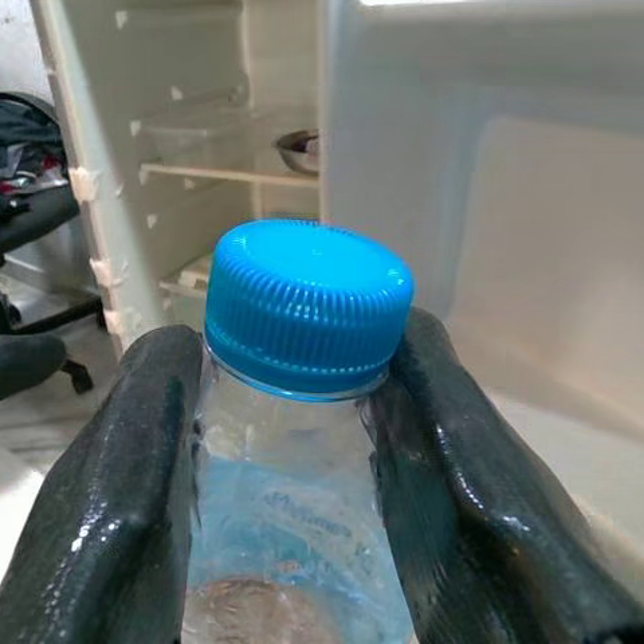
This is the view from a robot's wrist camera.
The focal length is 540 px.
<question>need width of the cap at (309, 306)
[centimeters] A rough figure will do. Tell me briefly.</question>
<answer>The cap at (309, 306) is approximately 3 centimeters in width.</answer>
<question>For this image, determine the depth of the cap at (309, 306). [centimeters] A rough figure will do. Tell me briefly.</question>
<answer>Seen from the camera, the cap at (309, 306) lies at a depth of 7 centimeters.</answer>
